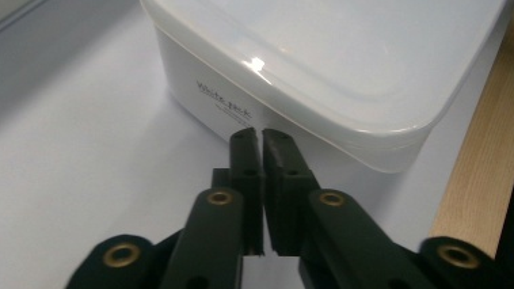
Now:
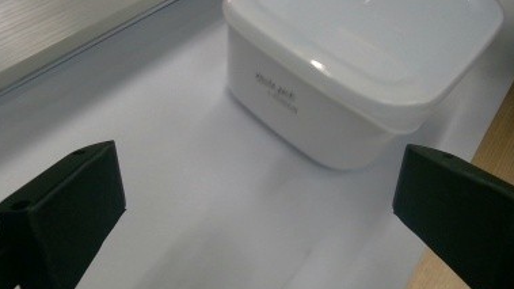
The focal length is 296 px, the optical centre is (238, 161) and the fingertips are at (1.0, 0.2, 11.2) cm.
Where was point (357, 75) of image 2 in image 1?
[326, 91]
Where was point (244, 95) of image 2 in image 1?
[190, 104]
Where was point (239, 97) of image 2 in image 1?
[184, 104]
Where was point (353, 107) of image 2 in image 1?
[323, 136]
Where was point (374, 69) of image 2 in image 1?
[348, 80]
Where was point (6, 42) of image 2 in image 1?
out of view
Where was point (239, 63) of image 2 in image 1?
[175, 67]
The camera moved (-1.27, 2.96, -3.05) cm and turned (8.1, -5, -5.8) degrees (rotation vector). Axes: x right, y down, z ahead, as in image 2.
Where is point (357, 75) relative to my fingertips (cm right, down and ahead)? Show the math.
Match in image 1: (326, 91)
Lens distortion: small
Corrected for the turn = (326, 91) rotated by (-8.1, 5, 5.8) degrees = (357, 143)
Disparity in y = 143 - 75 = 68 px
Pixels from centre = 143 - 161 = -18 px
Depth = (focal length × move down - pixels from centre × move ahead) / disparity = (296 × 2.96 - (-18) × (-3.05)) / 68 = (876.16 - 54.9) / 68 = 821.26 / 68 = 12.1 cm
Right of the camera = (x - centre x) × depth / focal length = (357 - 238) × 12.1 / 296 = 4.9 cm
Down from the camera = (y - centre y) × depth / focal length = (75 - 161) × 12.1 / 296 = -3.5 cm
Offset = (right, down, depth) - fingertips = (4.9, -3.5, 12.1) - (1.0, 0.2, 11.2) = (3.9, -3.7, 0.9) cm
Would the fingertips close on that exact spot? no
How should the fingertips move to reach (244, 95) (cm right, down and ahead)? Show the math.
Match in image 1: (190, 104)
Lens distortion: small
Corrected for the turn = (190, 104) rotated by (-8.1, 5, 5.8) degrees = (221, 144)
Disparity in y = 144 - 95 = 49 px
Pixels from centre = 144 - 161 = -17 px
Depth = (focal length × move down - pixels from centre × move ahead) / disparity = (296 × 2.96 - (-17) × (-3.05)) / 49 = (876.16 - 51.85) / 49 = 824.31 / 49 = 16.8 cm
Right of the camera = (x - centre x) × depth / focal length = (244 - 238) × 16.8 / 296 = 0.3 cm
Down from the camera = (y - centre y) × depth / focal length = (95 - 161) × 16.8 / 296 = -3.7 cm
Offset = (right, down, depth) - fingertips = (0.3, -3.7, 16.8) - (1.0, 0.2, 11.2) = (-0.7, -3.9, 5.6) cm
Would the fingertips close on that exact spot? no
